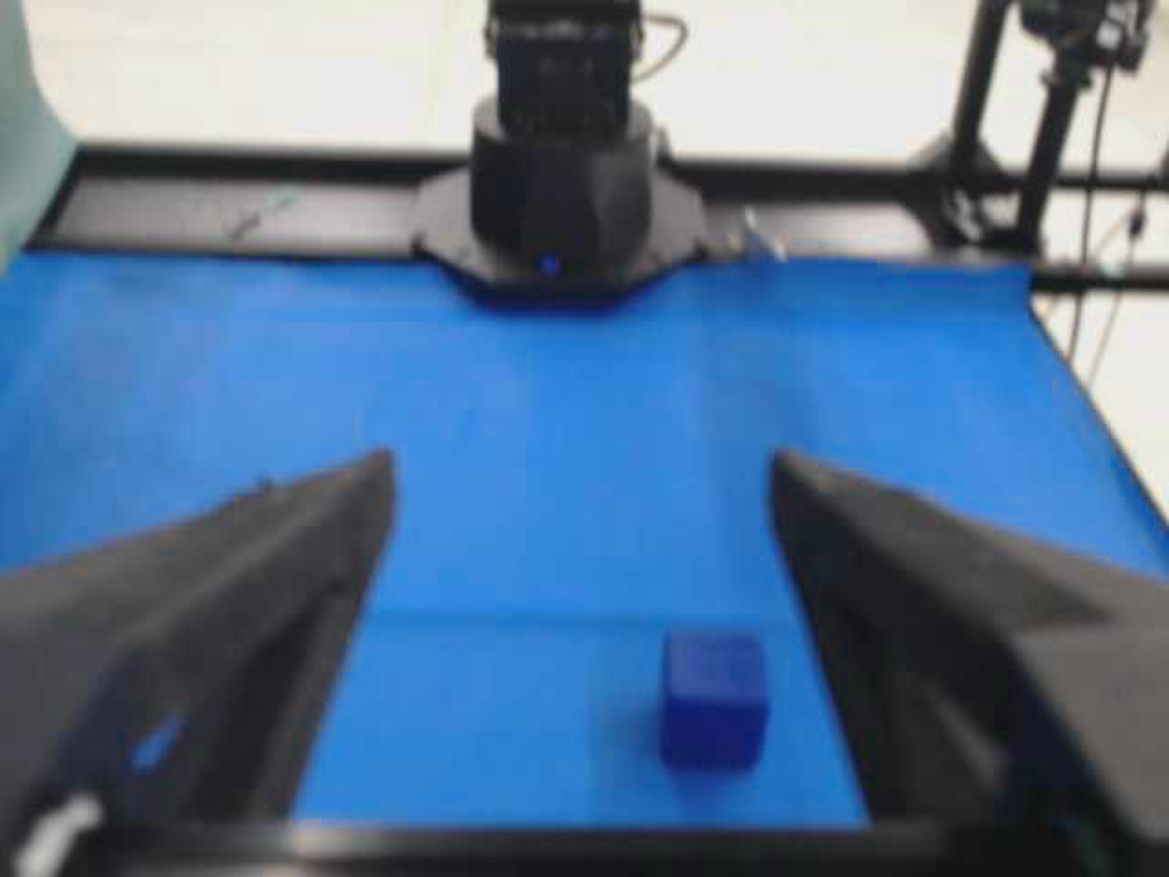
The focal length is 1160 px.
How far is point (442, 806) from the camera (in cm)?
44.4
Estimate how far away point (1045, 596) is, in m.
0.100
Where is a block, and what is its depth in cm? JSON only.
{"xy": [713, 702], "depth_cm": 44.1}
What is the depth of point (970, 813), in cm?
12.1
